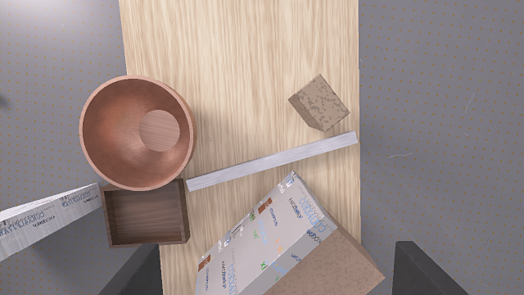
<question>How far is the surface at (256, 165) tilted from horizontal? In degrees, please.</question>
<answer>0 degrees</answer>
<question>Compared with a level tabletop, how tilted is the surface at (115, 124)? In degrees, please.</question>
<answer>53 degrees</answer>
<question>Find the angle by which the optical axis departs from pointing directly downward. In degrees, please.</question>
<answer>7 degrees</answer>
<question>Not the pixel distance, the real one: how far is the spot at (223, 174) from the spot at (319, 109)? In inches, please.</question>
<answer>5 inches</answer>
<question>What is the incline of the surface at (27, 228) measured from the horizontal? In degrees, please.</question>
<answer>90 degrees</answer>
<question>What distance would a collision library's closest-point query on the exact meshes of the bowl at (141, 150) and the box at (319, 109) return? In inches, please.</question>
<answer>3 inches</answer>
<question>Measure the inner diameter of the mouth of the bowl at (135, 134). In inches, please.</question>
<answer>3 inches</answer>
